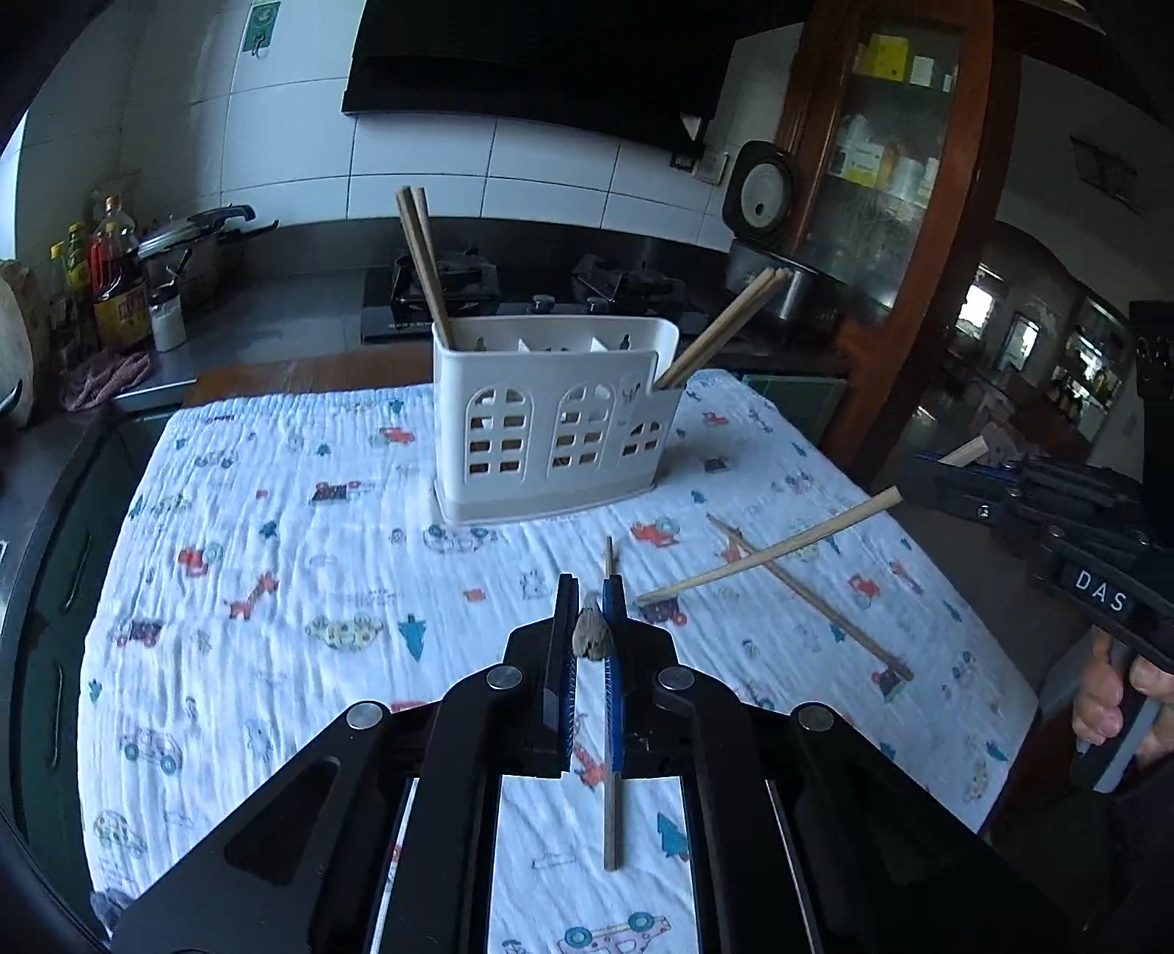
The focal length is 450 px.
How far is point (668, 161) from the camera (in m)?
1.027
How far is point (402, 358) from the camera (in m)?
0.540
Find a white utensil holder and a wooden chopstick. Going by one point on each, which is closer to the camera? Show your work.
White utensil holder: at (555, 423), depth ≈ 31.3 cm
Wooden chopstick: at (591, 635), depth ≈ 11.7 cm
Comparison: 11.7 < 31.3
Answer: wooden chopstick
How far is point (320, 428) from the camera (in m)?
0.395
